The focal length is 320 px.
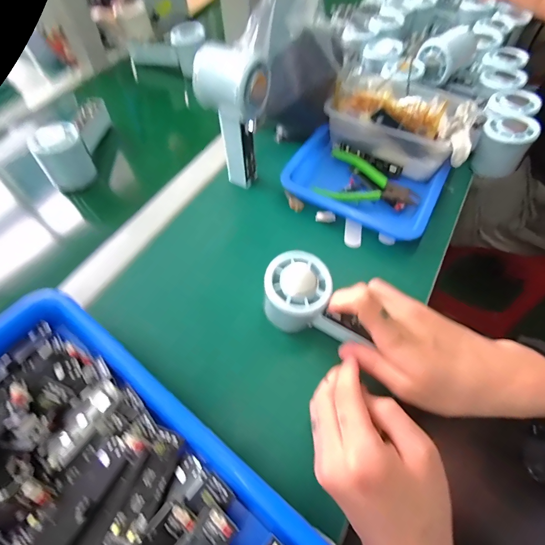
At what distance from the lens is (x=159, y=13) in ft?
2.055

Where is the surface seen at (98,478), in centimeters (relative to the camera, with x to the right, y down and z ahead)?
(-11.8, 14.0, 21.6)

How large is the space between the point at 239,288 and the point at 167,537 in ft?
0.772

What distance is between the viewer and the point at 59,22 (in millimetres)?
532

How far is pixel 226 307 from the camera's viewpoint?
0.370m

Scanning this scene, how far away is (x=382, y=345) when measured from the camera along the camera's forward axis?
0.801ft

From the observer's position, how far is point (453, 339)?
24.4cm

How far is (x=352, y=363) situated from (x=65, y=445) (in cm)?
21.8

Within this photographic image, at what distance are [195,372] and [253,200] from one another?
0.712ft

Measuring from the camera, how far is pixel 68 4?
0.521 meters

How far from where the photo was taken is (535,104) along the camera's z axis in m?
0.401

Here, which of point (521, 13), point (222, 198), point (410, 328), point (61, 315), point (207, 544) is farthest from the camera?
point (521, 13)

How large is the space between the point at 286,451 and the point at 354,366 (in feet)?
0.315

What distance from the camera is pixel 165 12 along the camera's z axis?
0.637 metres

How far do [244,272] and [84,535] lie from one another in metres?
0.264

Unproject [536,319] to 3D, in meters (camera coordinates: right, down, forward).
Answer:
(0.966, 0.170, 1.169)

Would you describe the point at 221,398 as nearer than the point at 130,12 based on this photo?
Yes

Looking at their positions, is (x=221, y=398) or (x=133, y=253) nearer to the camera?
(x=221, y=398)

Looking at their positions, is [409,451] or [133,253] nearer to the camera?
[409,451]

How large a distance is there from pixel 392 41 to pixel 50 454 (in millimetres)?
652

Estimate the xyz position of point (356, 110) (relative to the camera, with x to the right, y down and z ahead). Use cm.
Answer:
(10.1, -19.5, 38.4)

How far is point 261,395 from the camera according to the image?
0.303 meters

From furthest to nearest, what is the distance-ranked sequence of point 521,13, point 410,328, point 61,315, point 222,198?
point 521,13 → point 222,198 → point 61,315 → point 410,328
